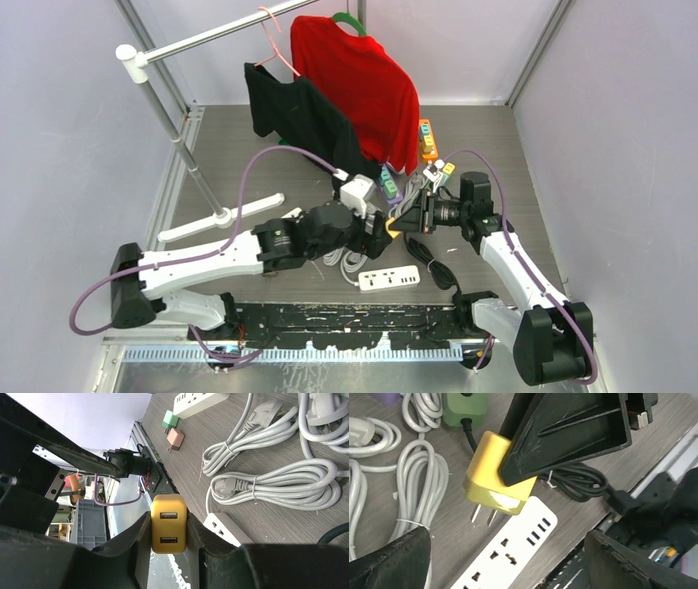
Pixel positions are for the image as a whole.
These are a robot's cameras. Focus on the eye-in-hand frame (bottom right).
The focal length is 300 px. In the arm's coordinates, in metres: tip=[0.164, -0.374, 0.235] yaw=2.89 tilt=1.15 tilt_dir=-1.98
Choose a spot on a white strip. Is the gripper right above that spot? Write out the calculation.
White strip: pixel (502, 569)
Spot straight below the gripper: (445, 556)
Offset right in the image ≈ 0.059 m
Offset up in the image ≈ -0.014 m
Image right, in the arm's axes = (cos(yaw), sin(yaw)) = (cos(2.89), sin(2.89)) = (-0.969, 0.249)
Image up, in the arm's axes = (-sin(yaw), cos(yaw)) = (-0.249, -0.969)
Move = offset right · image right + offset up · image up = 0.059 · (-0.969, 0.249) + (-0.014) · (-0.249, -0.969) = (-0.054, 0.028) m
Target = tip + move = (0.164, -0.374) + (-0.054, 0.028) = (0.110, -0.346) m
Distance to move = √((-0.054)² + 0.028²) = 0.061 m
Lined up (within 0.02 m)? 0.061 ≥ 0.02, so no
